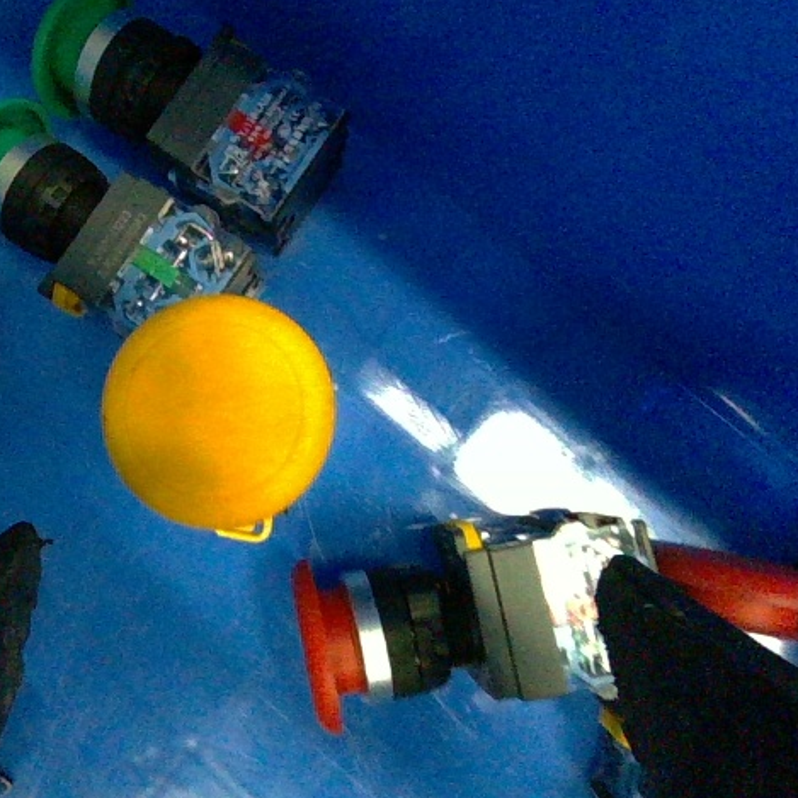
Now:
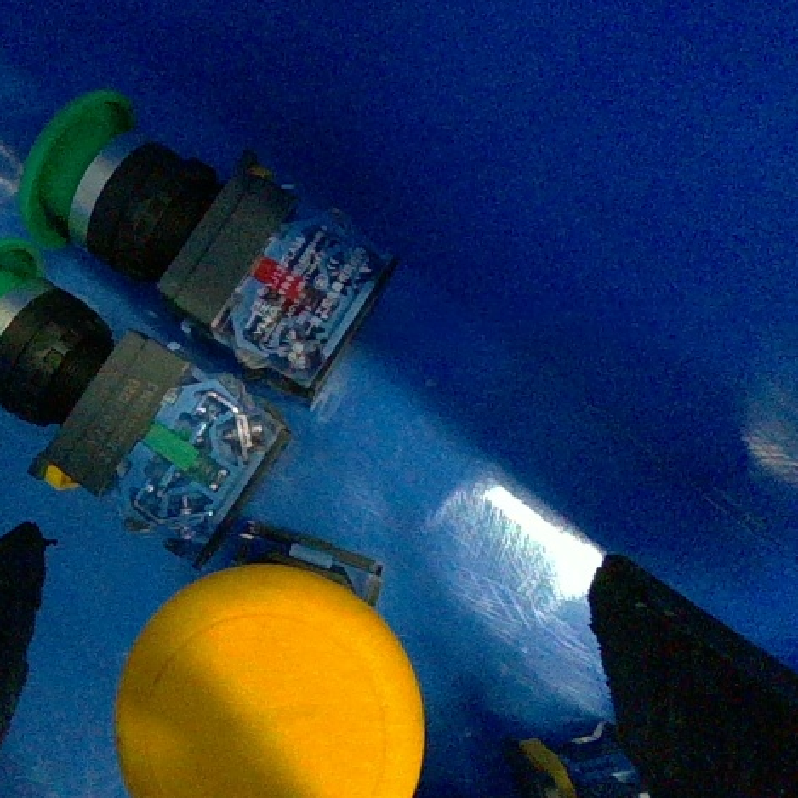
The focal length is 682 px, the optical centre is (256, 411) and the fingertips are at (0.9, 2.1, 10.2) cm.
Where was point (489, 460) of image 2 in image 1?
[431, 301]
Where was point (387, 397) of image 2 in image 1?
[345, 247]
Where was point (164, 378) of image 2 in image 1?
[151, 210]
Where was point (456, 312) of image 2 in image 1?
[408, 174]
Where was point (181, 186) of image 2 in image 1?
[168, 55]
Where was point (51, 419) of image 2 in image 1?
[58, 254]
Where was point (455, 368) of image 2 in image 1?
[405, 222]
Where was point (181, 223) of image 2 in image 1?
[168, 86]
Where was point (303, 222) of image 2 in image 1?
[270, 82]
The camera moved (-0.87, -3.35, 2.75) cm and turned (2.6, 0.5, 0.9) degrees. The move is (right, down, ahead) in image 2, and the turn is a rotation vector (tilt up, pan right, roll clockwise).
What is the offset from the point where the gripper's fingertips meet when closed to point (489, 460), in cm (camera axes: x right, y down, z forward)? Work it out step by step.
Match in image 1: (431, 301)
Lens distortion: small
Corrected for the turn = (431, 301) rotated by (-2.6, -0.5, -0.9) degrees = (422, 330)
Parallax in y = 330 - 460 = -130 px
Pixels from centre = 330 - 411 = -81 px
Depth = (focal length * move down - pixels from centre * move ahead) / parallax = (682 * (-3.35) - (-81) * 2.75) / (-130) = (-2284.7 - (-222.75)) / (-130) = -2061.95 / (-130) = 15.9 cm
Right of the camera = (x - centre x) * depth / focal length = (489 - 256) * 15.9 / 682 = 5.4 cm
Down from the camera = (y - centre y) * depth / focal length = (460 - 411) * 15.9 / 682 = 1.1 cm
Offset = (right, down, depth) - fingertips = (5.4, 1.1, 15.9) - (0.9, 2.1, 10.2) = (4.5, -1.0, 5.7) cm
Between the fingers? no
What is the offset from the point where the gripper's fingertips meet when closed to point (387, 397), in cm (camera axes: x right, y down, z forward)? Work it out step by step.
Match in image 1: (345, 247)
Lens distortion: small
Corrected for the turn = (345, 247) rotated by (-2.6, -0.5, -0.9) degrees = (336, 278)
Parallax in y = 278 - 397 = -119 px
Pixels from centre = 278 - 411 = -133 px
Depth = (focal length * move down - pixels from centre * move ahead) / parallax = (682 * (-3.35) - (-133) * 2.75) / (-119) = (-2284.7 - (-365.75)) / (-119) = -1918.95 / (-119) = 16.1 cm
Right of the camera = (x - centre x) * depth / focal length = (387 - 256) * 16.1 / 682 = 3.1 cm
Down from the camera = (y - centre y) * depth / focal length = (397 - 411) * 16.1 / 682 = -0.3 cm
Offset = (right, down, depth) - fingertips = (3.1, -0.3, 16.1) - (0.9, 2.1, 10.2) = (2.2, -2.4, 5.9) cm
Between the fingers? no
